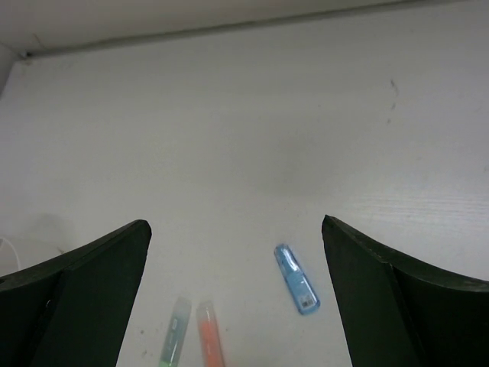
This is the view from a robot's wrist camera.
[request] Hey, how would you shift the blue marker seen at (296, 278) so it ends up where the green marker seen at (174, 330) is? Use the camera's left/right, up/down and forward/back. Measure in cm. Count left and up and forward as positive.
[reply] (+15.6, -8.2, +4.1)
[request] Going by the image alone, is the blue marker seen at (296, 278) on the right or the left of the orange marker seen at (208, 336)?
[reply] right
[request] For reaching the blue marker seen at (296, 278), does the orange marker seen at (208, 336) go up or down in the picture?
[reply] up
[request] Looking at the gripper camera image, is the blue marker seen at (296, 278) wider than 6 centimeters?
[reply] No
